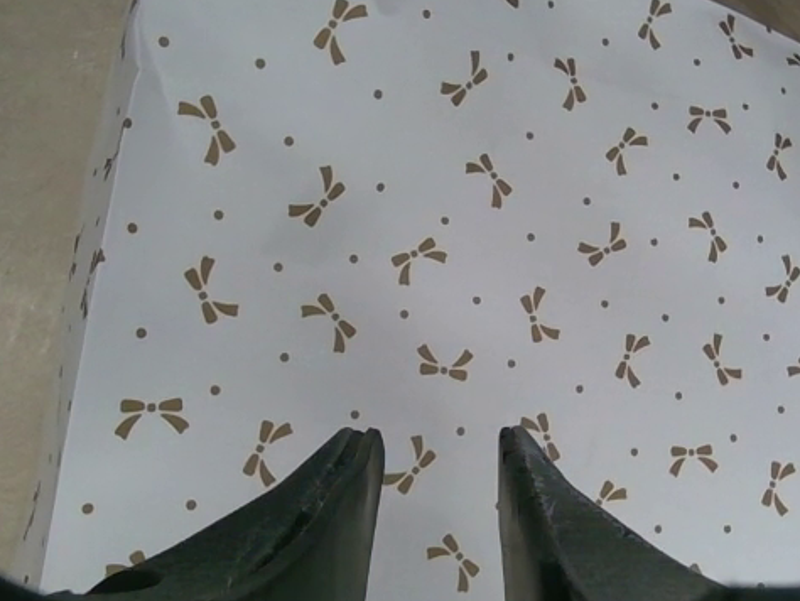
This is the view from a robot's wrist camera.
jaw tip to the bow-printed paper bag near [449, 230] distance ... 9.5 cm
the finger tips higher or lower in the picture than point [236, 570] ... higher
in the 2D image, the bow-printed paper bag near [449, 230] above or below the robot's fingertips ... above
